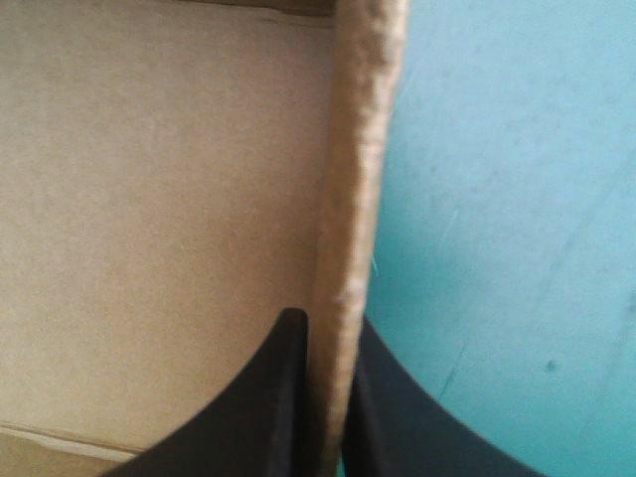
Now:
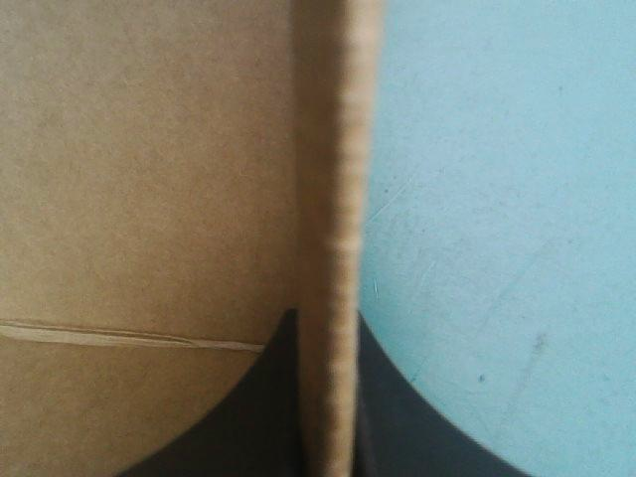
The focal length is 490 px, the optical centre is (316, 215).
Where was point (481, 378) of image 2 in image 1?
[550, 365]
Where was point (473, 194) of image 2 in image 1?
[505, 98]
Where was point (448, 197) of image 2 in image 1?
[466, 111]
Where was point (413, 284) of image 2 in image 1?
[432, 251]
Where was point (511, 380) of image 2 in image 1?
[594, 361]
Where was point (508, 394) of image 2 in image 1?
[592, 380]
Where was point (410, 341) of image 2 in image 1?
[440, 330]
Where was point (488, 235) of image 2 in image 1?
[536, 157]
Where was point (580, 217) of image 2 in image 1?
out of view
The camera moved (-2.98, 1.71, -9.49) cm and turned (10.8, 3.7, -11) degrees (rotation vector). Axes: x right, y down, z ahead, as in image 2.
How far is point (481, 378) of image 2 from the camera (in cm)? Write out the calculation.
Match in image 1: (550, 365)
Lens distortion: small
Without the rotation = (550, 365) rotated by (-10.8, -3.7, 11) degrees = (487, 510)
Shift in y = 510 - 378 = 132 px
Pixels from centre = 510 - 215 = 295 px
Depth = (focal length * move down - pixels from centre * move ahead) / shift = (490 * 1.71 - 295 * (-9.49)) / 132 = (837.9 - (-2799.55)) / 132 = 3637.45 / 132 = 27.6 cm
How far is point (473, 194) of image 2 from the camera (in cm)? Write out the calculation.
Match in image 1: (505, 98)
Lens distortion: small
Without the rotation = (505, 98) rotated by (-10.8, -3.7, 11) degrees = (476, 227)
Shift in y = 227 - 194 = 33 px
Pixels from centre = 227 - 215 = 12 px
Depth = (focal length * move down - pixels from centre * move ahead) / shift = (490 * 1.71 - 12 * (-9.49)) / 33 = (837.9 - (-113.88)) / 33 = 951.78 / 33 = 28.8 cm
